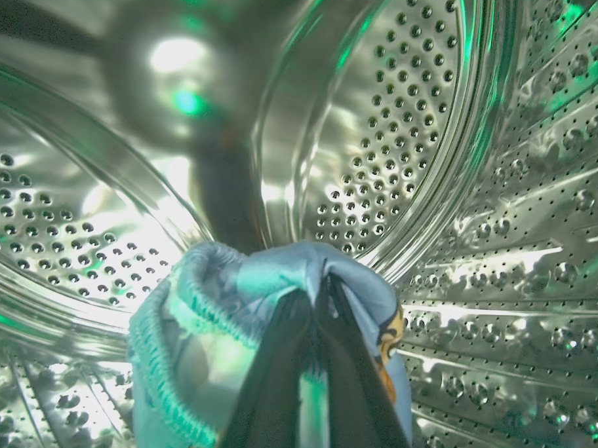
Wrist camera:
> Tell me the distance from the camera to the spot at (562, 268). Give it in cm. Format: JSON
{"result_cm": 18.7}
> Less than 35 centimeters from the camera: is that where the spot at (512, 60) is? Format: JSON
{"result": true}
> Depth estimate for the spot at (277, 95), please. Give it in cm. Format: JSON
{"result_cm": 26.1}
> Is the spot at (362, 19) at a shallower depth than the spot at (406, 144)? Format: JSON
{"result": true}
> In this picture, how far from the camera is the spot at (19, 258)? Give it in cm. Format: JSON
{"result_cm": 27.7}
